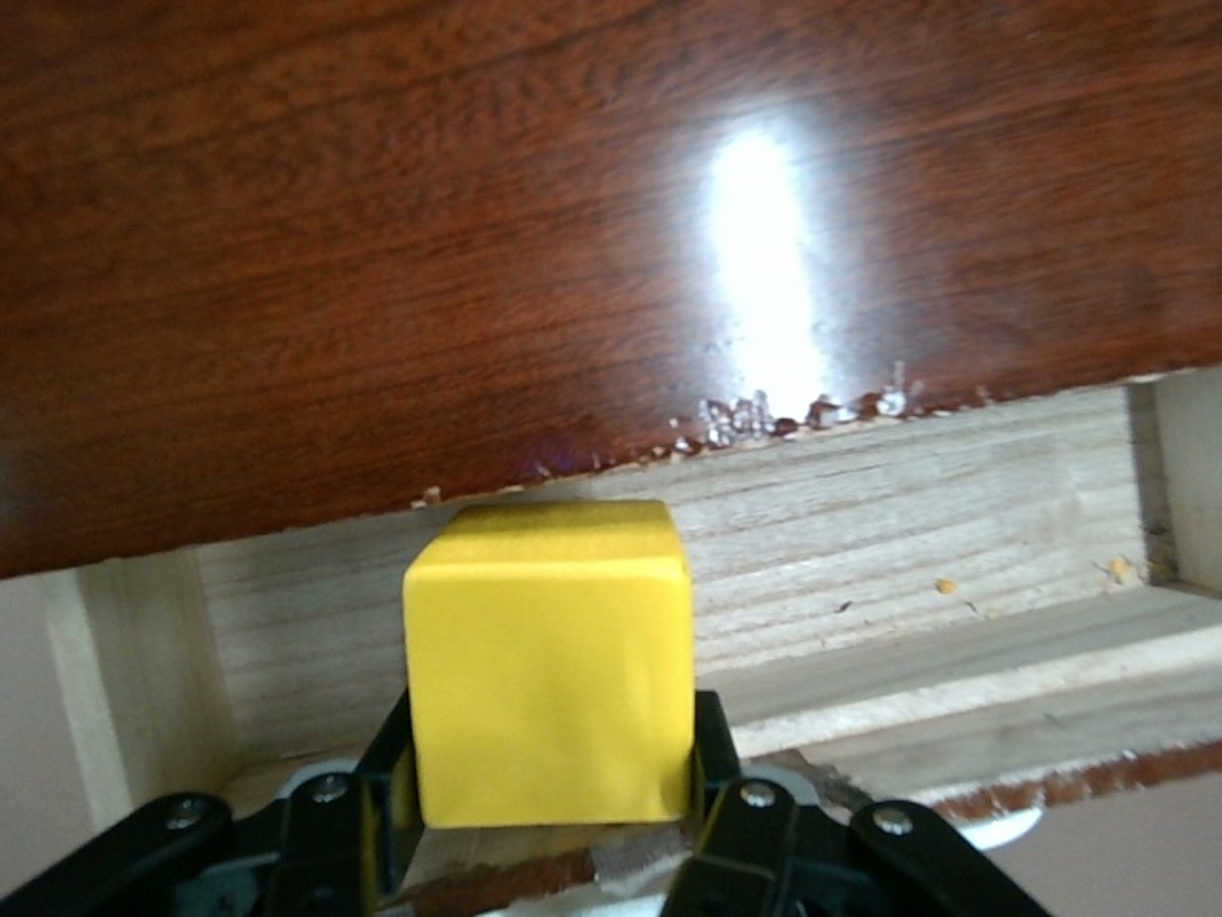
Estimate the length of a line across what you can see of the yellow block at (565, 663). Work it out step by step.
Physical size: about 4.8 cm
Edge pixels: (409, 669), (691, 659)
Apparent size = sqrt((691 - 409)^2 + (669 - 659)^2) = 282 px
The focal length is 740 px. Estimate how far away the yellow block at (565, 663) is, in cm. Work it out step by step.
Distance = focal length * physical size / apparent size = 740 * 4.8 / 282 = 12.6 cm
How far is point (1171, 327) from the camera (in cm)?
13.5
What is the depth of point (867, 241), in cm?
13.1
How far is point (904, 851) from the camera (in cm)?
10.0
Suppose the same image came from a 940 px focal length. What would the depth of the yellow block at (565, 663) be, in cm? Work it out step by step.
Distance = focal length * physical size / apparent size = 940 * 4.8 / 282 = 16.0 cm
